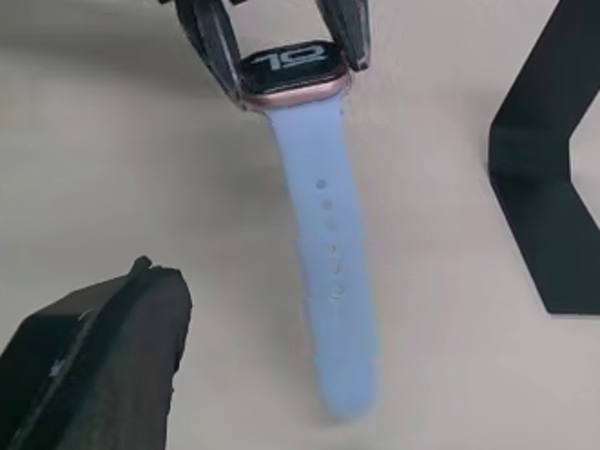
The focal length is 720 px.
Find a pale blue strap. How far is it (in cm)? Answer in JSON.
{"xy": [307, 129], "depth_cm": 22.2}
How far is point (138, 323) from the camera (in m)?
0.079
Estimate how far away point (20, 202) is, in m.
0.274
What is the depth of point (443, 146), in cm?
39.4
